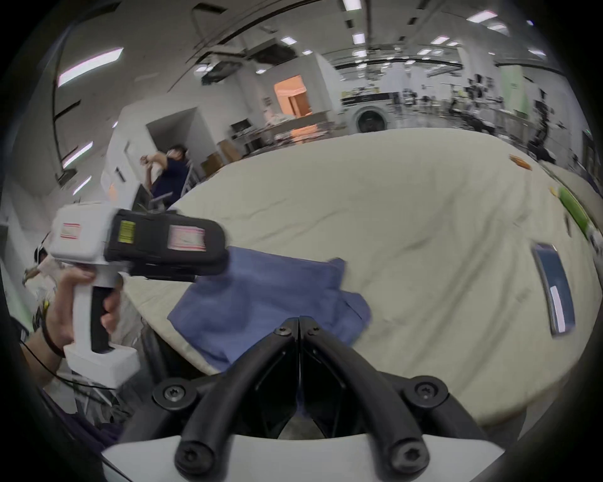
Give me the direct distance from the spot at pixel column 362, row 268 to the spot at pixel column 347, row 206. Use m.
Approx. 0.157 meters
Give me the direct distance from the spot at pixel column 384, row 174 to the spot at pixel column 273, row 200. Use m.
Approx. 0.295 meters
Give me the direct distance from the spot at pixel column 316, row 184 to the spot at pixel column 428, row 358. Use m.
Approx. 0.441 meters
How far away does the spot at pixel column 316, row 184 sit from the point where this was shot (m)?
Approx. 0.460 meters
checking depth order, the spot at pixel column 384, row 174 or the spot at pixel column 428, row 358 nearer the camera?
The spot at pixel column 428, row 358
